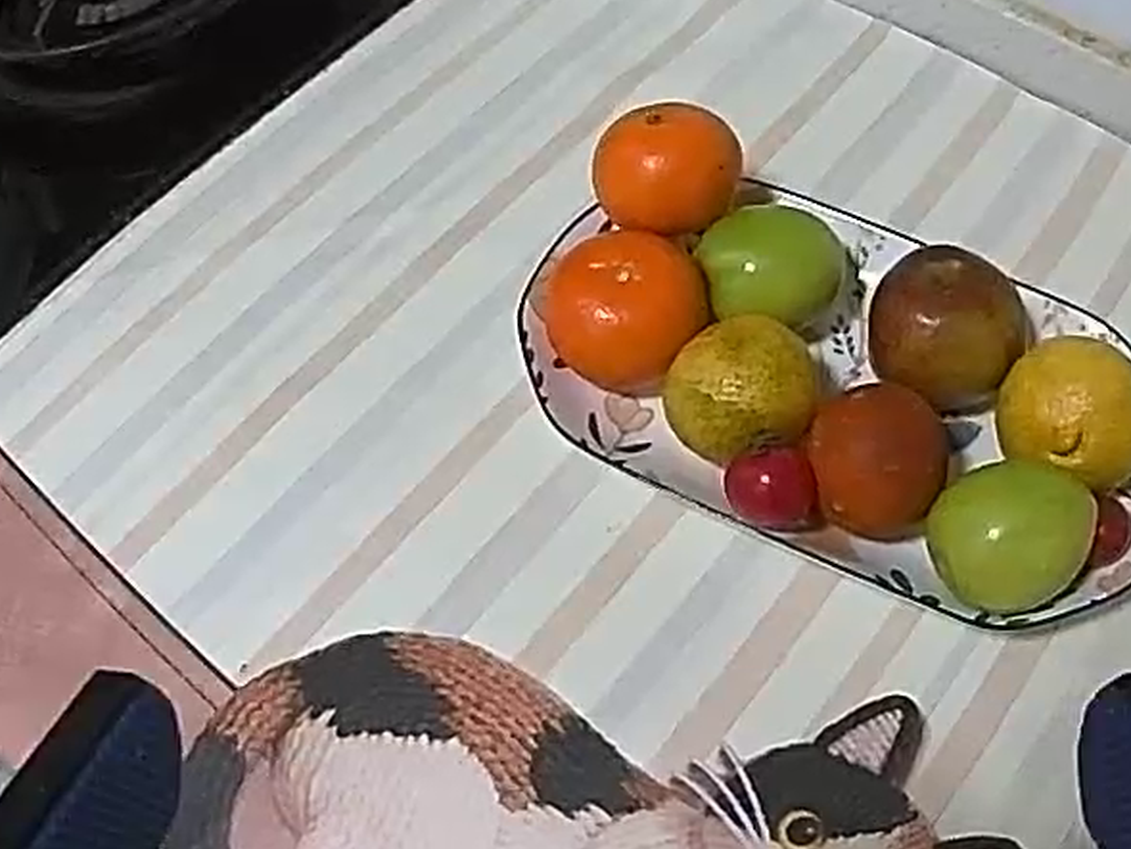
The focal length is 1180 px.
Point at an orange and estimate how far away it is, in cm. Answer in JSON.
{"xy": [620, 301], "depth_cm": 44.7}
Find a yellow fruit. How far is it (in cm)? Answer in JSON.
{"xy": [1078, 405], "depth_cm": 40.3}
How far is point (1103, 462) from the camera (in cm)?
40.2
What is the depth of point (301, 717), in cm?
40.9
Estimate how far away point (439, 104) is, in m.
0.594
